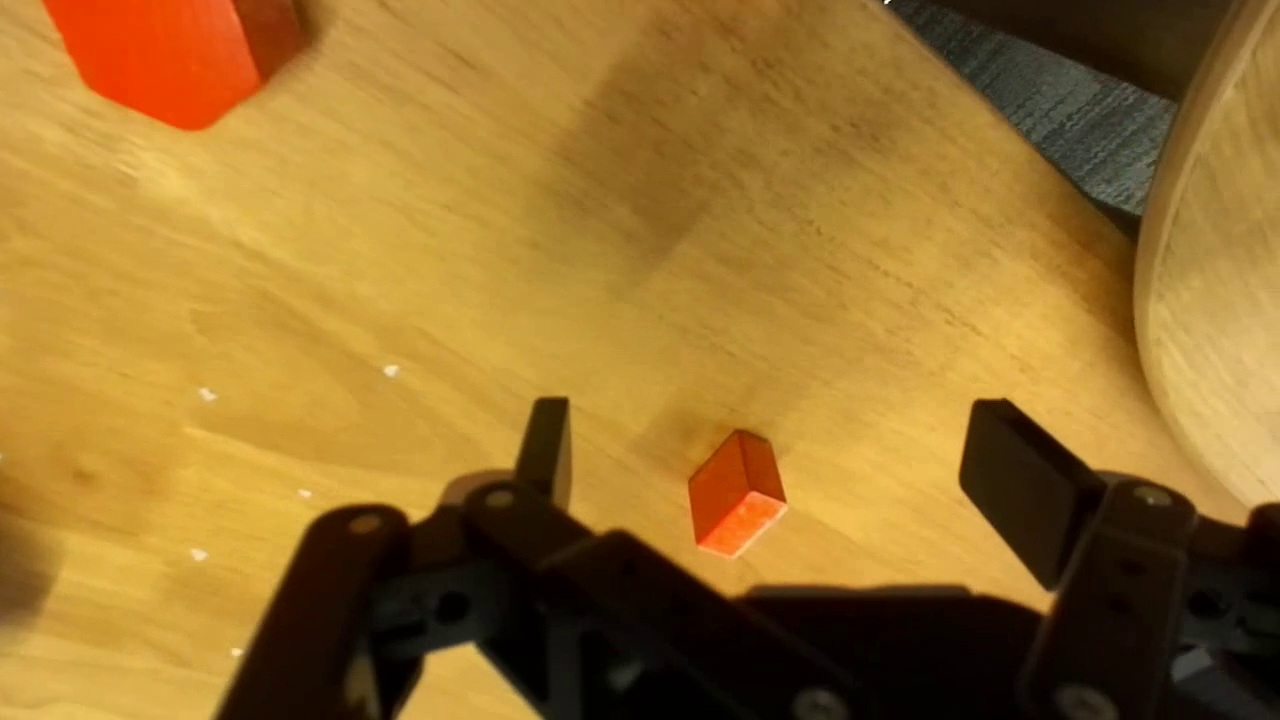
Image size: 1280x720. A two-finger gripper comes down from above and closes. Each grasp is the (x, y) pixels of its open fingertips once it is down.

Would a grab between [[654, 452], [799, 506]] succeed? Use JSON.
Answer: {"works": true}

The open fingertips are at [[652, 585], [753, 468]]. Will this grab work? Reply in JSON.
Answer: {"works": false, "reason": "finger_hits_object"}

